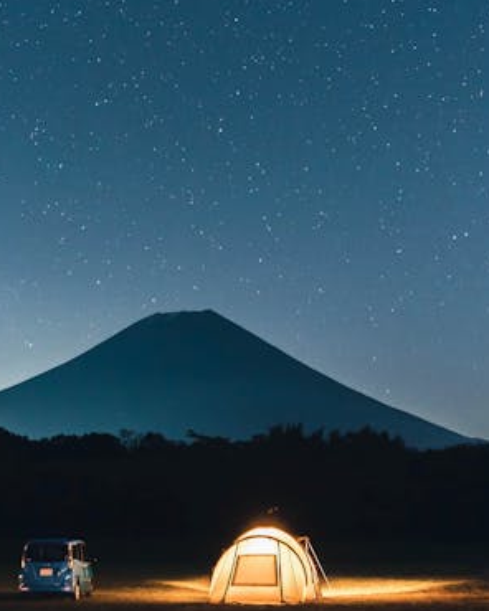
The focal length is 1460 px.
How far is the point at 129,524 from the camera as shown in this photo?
71.1m

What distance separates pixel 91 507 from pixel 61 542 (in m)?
38.1

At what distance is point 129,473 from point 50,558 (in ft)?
141

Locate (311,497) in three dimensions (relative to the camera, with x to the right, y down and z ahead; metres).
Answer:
(3.53, 10.17, 77.24)

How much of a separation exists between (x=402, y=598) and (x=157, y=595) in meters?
5.75

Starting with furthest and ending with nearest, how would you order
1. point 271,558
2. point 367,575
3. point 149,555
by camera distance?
point 149,555 > point 367,575 > point 271,558

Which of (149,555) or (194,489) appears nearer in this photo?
(149,555)

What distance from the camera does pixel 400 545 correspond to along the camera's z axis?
66.8 meters

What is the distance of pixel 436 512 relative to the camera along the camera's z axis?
7355 cm

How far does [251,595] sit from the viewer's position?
105 feet

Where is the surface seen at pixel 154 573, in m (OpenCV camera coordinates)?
(-2.84, 8.49, 46.00)

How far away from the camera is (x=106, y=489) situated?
72563mm

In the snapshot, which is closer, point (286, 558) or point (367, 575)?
point (286, 558)

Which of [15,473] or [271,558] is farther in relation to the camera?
[15,473]

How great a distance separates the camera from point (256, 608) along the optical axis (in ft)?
99.7

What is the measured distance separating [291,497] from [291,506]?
1.47 meters

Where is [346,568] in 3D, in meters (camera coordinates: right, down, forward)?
(3.46, 8.98, 49.85)

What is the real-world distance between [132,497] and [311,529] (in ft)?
29.5

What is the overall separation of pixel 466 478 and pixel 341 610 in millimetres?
48020

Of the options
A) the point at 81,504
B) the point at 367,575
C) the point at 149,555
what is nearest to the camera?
the point at 367,575

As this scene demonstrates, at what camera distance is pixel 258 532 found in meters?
33.1

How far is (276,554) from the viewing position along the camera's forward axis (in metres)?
32.5

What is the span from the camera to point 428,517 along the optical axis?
240 feet
